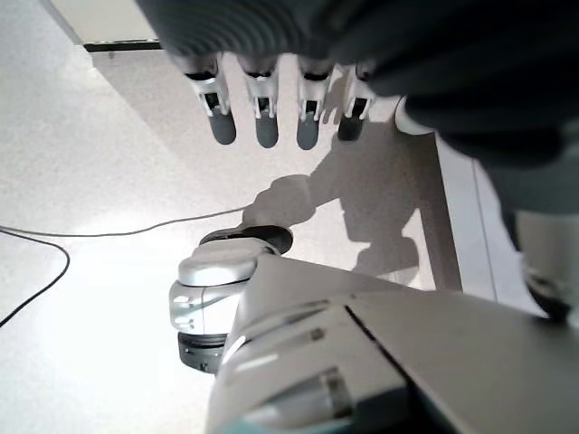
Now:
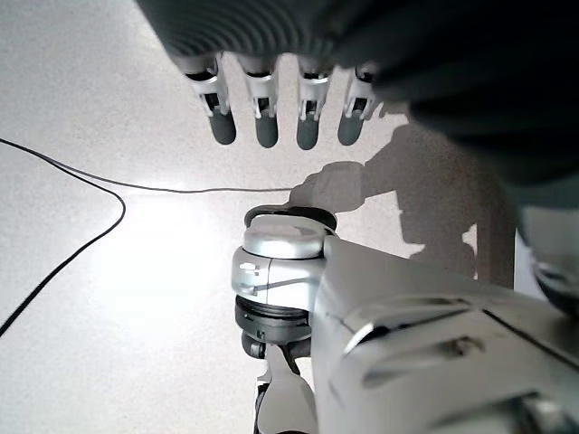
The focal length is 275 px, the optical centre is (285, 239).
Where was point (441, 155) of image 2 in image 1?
[378, 158]
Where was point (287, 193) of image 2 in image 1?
[239, 214]
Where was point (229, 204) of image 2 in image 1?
[179, 236]
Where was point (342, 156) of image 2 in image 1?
[287, 171]
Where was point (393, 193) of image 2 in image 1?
[341, 199]
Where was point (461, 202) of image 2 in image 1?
[403, 198]
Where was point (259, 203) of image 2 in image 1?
[211, 230]
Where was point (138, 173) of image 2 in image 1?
[76, 219]
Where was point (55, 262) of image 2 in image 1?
out of view
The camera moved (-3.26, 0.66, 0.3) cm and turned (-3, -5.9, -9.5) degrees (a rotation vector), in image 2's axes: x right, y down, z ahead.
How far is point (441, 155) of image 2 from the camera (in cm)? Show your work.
Same point in image 1: (378, 158)
Lens distortion: small
With the camera's turn undone = (378, 158) rotated by (3, 5.9, 9.5) degrees = (427, 158)
Disparity in x = 427 - 441 = -14 px
Pixels from centre = 427 - 285 = 142 px
Depth = (focal length * move right - pixels from centre * move ahead) / disparity = (275 * (-3.26) - 142 * 0.3) / (-14) = (-896.5 - 42.6) / (-14) = -939.1 / (-14) = 67.1 cm
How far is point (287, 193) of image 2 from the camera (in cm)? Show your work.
Same point in image 1: (239, 214)
Lens distortion: small
With the camera's turn undone = (239, 214) rotated by (3, 5.9, 9.5) degrees = (273, 195)
Disparity in x = 273 - 287 = -14 px
Pixels from centre = 273 - 285 = -12 px
Depth = (focal length * move right - pixels from centre * move ahead) / disparity = (275 * (-3.26) - (-12) * 0.3) / (-14) = (-896.5 - (-3.6)) / (-14) = -892.9 / (-14) = 63.8 cm
